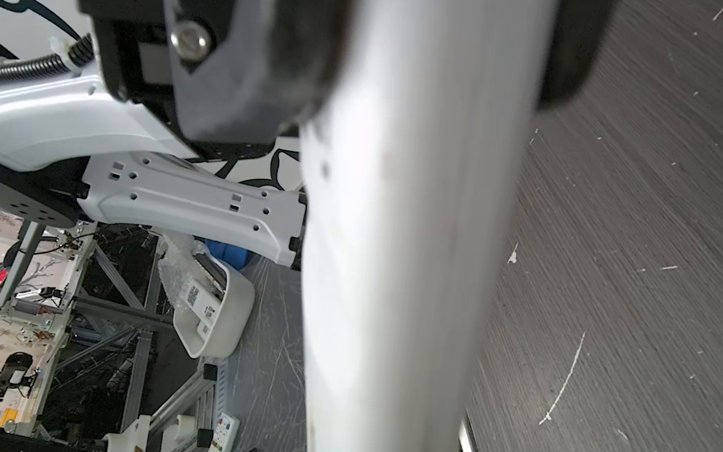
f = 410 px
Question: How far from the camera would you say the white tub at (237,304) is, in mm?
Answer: 741 millimeters

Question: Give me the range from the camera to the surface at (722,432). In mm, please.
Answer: 240 millimeters

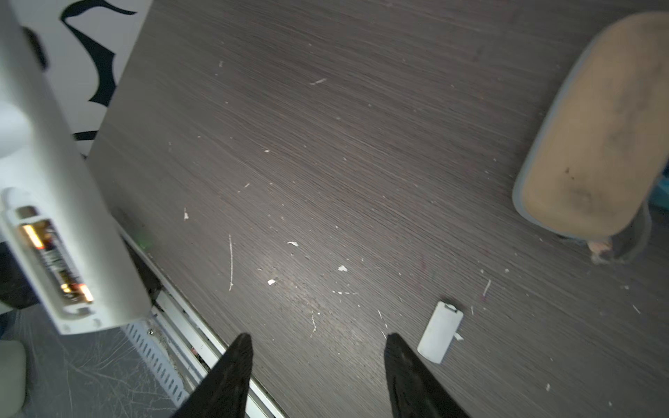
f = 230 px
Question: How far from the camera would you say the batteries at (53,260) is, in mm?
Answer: 134 millimeters

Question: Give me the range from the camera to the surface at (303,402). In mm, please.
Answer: 300 millimeters

